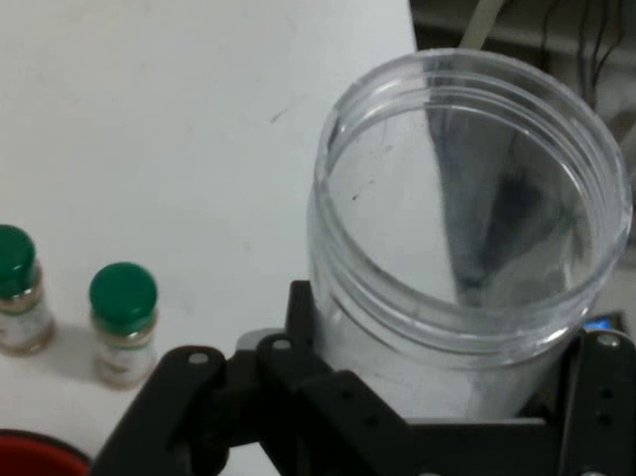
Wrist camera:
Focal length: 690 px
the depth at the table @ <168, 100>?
The table @ <168, 100> sits about 60.4 cm away.

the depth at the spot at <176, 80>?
The spot at <176, 80> sits about 62.1 cm away.

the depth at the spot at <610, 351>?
The spot at <610, 351> sits about 14.1 cm away.

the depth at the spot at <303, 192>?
The spot at <303, 192> sits about 57.7 cm away.

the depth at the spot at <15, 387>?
The spot at <15, 387> sits about 43.7 cm away.

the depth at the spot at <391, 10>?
The spot at <391, 10> sits about 75.0 cm away.

